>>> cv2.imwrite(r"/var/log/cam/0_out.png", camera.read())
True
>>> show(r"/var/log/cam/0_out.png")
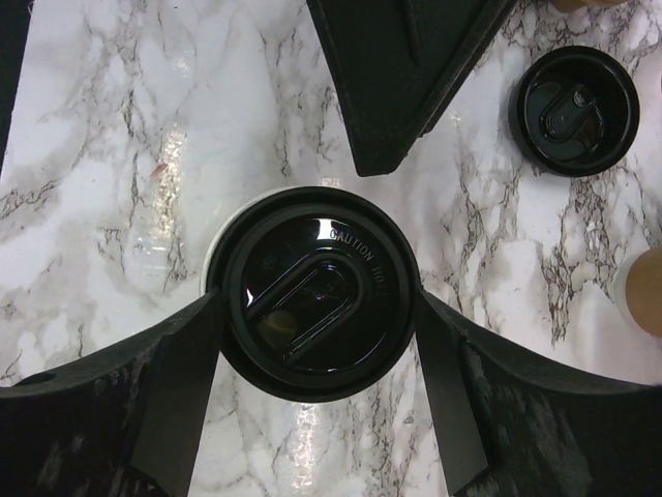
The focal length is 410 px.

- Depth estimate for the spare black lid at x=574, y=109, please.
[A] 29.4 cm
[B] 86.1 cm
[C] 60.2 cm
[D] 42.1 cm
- A
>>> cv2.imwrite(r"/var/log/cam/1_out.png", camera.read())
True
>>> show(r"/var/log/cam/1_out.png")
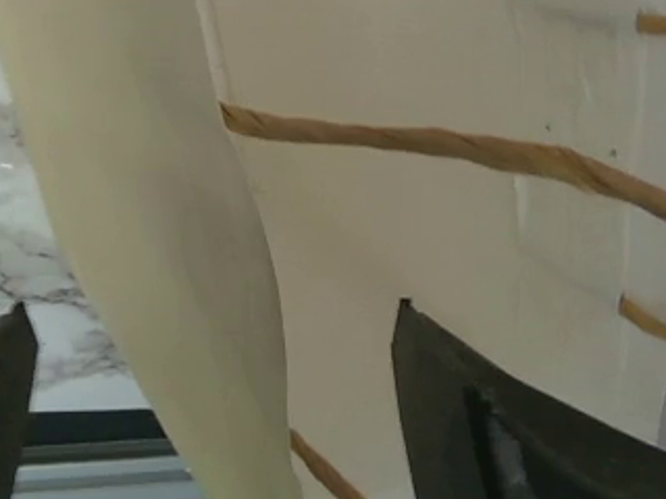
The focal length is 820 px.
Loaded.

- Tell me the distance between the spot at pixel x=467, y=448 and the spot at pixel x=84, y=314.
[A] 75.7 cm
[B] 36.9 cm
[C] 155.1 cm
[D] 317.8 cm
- B
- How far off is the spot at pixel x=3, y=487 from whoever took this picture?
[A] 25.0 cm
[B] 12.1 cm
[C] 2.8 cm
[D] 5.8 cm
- B
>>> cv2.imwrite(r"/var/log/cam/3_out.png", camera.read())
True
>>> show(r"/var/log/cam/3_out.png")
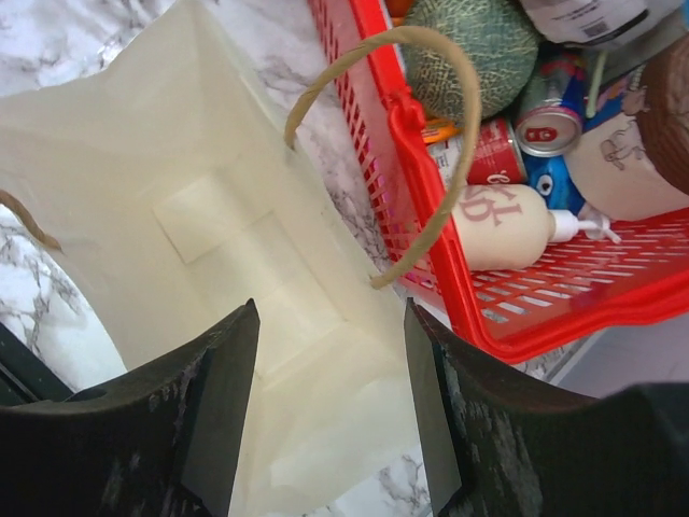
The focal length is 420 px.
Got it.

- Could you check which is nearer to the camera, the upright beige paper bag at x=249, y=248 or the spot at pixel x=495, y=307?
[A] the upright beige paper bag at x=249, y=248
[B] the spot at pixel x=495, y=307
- B
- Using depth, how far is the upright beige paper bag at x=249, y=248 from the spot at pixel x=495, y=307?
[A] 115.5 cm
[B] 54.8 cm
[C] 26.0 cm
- C
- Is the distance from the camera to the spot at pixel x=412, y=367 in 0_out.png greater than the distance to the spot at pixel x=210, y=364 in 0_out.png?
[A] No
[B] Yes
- B
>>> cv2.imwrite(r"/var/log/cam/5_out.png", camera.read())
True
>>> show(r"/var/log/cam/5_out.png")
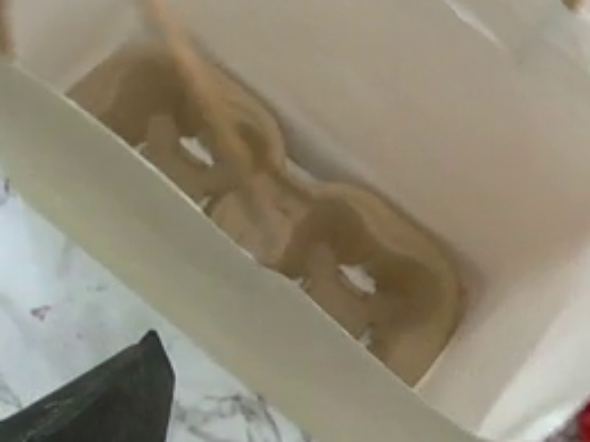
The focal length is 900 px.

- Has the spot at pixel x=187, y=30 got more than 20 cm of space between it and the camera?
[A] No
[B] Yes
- B
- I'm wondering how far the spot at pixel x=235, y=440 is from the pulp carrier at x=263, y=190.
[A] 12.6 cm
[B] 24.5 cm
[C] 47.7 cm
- A
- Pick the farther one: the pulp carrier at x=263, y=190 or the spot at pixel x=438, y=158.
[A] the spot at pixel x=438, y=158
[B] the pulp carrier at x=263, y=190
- B
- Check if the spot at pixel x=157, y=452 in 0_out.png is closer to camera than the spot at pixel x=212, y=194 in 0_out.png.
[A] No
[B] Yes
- B
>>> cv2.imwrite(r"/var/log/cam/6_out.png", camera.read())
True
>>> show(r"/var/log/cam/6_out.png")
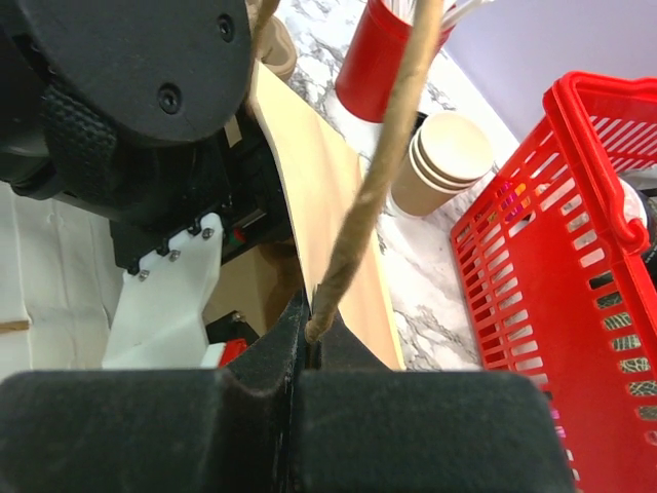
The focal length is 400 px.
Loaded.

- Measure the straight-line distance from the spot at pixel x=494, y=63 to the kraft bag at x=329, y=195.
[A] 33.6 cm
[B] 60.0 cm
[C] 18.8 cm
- B
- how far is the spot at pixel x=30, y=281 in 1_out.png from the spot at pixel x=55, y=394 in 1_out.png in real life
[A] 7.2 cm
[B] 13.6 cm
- A
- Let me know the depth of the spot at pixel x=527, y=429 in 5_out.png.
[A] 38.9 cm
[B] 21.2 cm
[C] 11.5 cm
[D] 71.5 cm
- B
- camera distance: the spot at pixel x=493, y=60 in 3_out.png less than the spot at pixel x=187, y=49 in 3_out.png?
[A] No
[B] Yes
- A
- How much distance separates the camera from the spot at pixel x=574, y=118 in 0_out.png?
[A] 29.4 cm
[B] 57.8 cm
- A
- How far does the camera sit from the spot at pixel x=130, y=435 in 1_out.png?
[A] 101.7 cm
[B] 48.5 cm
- B
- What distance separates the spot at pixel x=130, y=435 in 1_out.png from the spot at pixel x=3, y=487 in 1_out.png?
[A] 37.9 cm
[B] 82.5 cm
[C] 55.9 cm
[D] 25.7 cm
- A
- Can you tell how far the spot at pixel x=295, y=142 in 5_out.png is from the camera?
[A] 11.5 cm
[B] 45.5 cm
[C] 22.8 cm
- B
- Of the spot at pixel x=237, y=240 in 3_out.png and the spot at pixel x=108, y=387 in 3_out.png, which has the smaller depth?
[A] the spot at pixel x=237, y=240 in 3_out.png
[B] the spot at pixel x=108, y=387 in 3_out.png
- B
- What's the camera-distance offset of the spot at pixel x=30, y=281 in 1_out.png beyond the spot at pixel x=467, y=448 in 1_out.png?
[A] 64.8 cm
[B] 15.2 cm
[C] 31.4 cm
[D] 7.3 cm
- C
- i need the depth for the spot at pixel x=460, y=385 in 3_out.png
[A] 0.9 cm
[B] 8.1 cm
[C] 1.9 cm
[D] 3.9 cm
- B
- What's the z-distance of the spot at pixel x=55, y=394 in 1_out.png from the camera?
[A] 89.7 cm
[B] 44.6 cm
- B
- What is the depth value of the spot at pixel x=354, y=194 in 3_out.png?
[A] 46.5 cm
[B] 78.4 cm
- A
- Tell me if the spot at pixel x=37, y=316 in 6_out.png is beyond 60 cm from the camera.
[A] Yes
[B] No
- B
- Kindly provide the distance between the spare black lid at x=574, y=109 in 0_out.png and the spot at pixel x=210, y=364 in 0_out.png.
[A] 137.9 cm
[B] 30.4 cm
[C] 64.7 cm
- B
